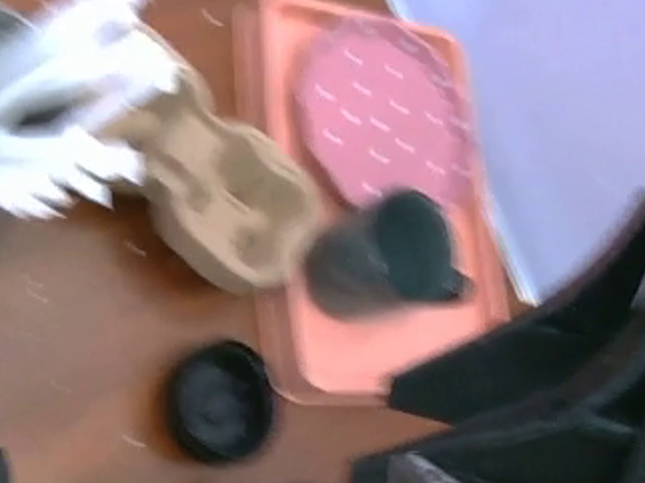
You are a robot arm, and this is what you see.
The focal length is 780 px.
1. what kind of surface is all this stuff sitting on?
a brown, wood-like tabletop
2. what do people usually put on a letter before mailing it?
a postage stamp
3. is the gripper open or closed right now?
it looks open, though the view is blurry.
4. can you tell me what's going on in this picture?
it's a blurry view of a brown table with a pinkish-orange tray, a pink scalloped piece, a dark cup, a molded pulp carrier and a round black object, with dark gripper parts at the edge.
